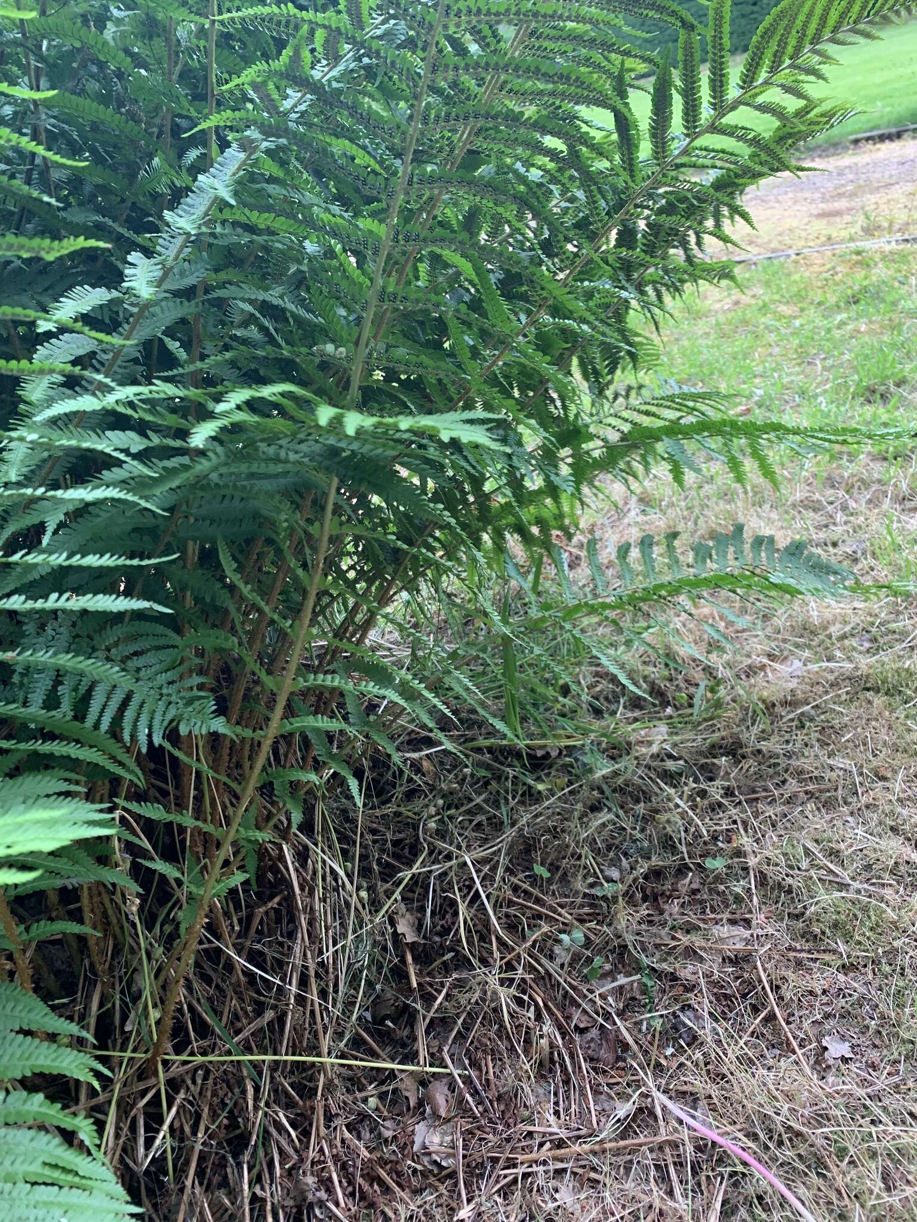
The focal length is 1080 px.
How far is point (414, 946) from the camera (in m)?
1.168
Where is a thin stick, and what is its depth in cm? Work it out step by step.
Location: (265, 1060)
Edge pixels: (93, 1052), (464, 1071)
Span in the image = √((464 - 93)² + (1071 - 1052)²) = 371 px
True span ≈ 31.5 cm
Distance = focal length × true span / span in the image = 1080 × 31.5 / 371 = 91.7 cm
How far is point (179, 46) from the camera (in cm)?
95.8
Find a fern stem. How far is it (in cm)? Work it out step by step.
Location: (247, 783)
Edge pixels: (154, 1067), (335, 475)
Span in the image = √((335 - 154)² + (1067 - 475)²) = 619 px
True span ≈ 49.5 cm
Distance = focal length × true span / span in the image = 1080 × 49.5 / 619 = 86.4 cm
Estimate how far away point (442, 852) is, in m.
1.250
